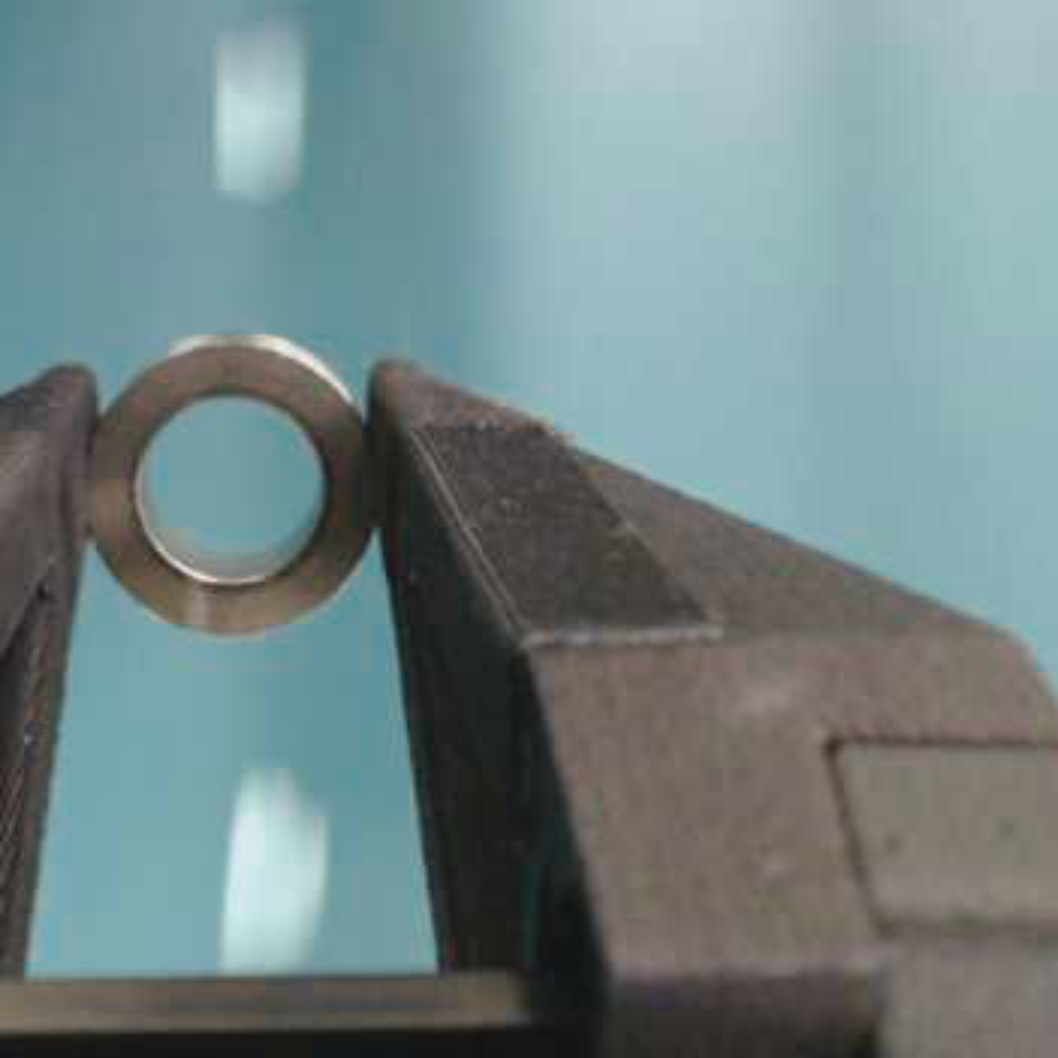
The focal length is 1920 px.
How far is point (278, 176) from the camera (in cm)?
26.7
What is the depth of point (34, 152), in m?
0.27
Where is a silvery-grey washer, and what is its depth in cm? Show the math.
Position in the image: (197, 589)
Edges: (232, 336), (232, 631)
Size in the image = 631 − 336 = 295 px
Physical size ≈ 2.4 cm
Depth = focal length × physical size / size in the image = 1920 × 2.4 / 295 = 15.6 cm
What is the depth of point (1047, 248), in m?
0.27
